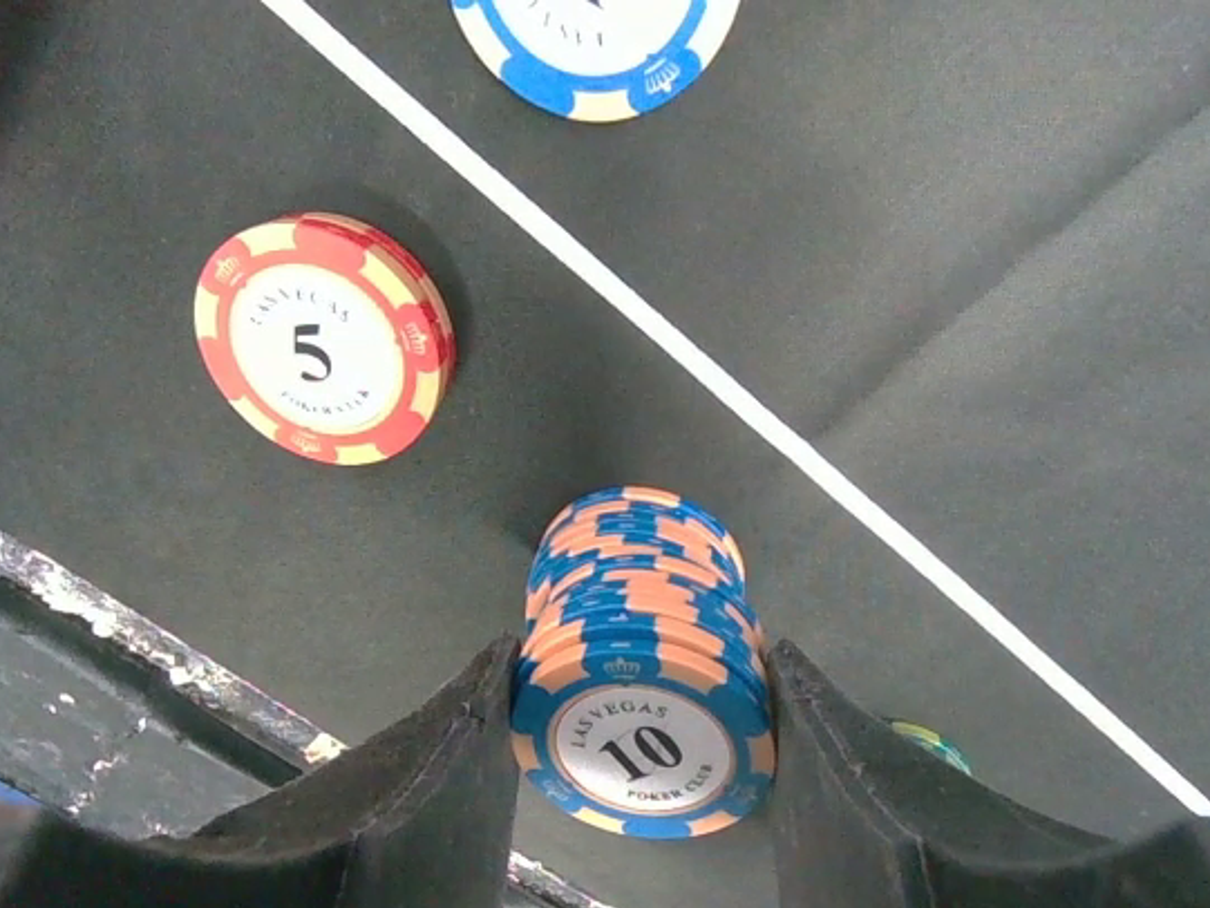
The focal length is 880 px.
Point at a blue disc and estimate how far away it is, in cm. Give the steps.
Location: (605, 61)
Edge pixels: (484, 61), (710, 61)
Span in the image = 710 − 484 = 226 px
Actual span ≈ 3.1 cm
Depth = focal length × actual span ÷ span in the image = 880 × 3.1 ÷ 226 = 12.1 cm
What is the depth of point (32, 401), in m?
0.166
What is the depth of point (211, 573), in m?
0.185
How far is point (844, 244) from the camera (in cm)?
13.0
